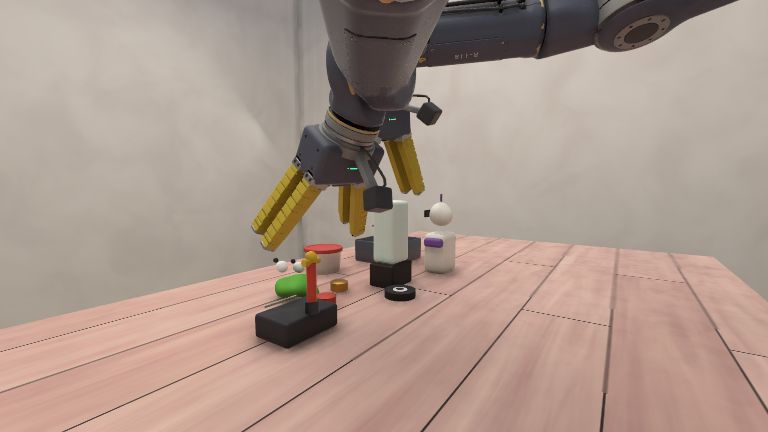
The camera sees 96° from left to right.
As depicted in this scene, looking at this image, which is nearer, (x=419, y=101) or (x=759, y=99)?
(x=759, y=99)

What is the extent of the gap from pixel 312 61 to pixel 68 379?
3029 mm

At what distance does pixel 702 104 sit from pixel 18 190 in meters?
3.304

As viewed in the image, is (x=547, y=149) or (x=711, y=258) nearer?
(x=711, y=258)

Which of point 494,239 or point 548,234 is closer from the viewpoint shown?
point 494,239

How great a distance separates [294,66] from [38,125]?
183.5 cm

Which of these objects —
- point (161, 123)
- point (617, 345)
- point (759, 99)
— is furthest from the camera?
point (161, 123)

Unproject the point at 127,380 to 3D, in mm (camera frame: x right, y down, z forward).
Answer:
(-284, 182, 386)

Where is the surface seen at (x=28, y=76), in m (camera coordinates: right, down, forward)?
(-1.750, -0.687, 1.714)

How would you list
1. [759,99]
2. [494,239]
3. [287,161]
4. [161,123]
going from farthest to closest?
1. [287,161]
2. [161,123]
3. [759,99]
4. [494,239]

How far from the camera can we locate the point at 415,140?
2.494 m

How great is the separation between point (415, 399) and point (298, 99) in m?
3.134

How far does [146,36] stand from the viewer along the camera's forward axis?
2.121 metres

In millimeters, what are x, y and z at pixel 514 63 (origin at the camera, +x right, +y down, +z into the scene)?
(779, -910, 2078)

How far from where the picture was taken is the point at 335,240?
9.873ft

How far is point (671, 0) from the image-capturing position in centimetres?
40.1

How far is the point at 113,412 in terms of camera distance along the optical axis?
0.332 metres

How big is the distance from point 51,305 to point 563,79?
3.011 metres

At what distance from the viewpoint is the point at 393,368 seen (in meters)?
0.411

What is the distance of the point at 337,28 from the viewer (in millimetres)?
207

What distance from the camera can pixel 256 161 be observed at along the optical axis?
2800 mm

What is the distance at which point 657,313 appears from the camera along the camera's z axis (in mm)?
584

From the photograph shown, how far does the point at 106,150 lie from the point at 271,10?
1693 millimetres
